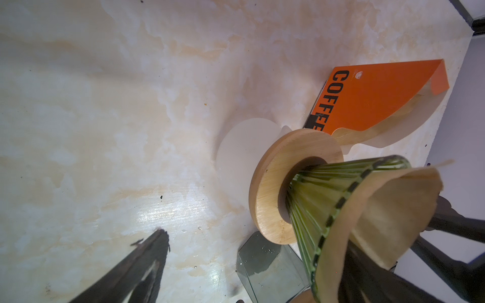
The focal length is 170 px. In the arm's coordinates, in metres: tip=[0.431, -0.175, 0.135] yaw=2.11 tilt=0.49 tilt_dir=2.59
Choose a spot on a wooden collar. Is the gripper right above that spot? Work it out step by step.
Wooden collar: pixel (270, 188)
Where the gripper would land: (198, 165)
Gap right in the image ≈ 0.034 m
Gap up in the image ≈ 0.010 m (measured in the arm's xy plane; from this camera angle, the point appears below the landing spot)
Image right, in the arm's axes = (cos(yaw), sin(yaw)) = (cos(2.11), sin(2.11)) = (-0.513, 0.858)
Image up, in the arm's axes = (-sin(yaw), cos(yaw)) = (-0.858, -0.513)
Move = gap right · image right + gap up · image up = 0.034 · (-0.513, 0.858) + 0.010 · (-0.858, -0.513) = (-0.026, 0.024) m
Goal = tip + move = (0.431, -0.175) + (-0.026, 0.024) = (0.405, -0.151) m
Distance to move = √((-0.026)² + 0.024²) = 0.035 m
Lined up (within 0.02 m)? 0.035 ≥ 0.02, so no
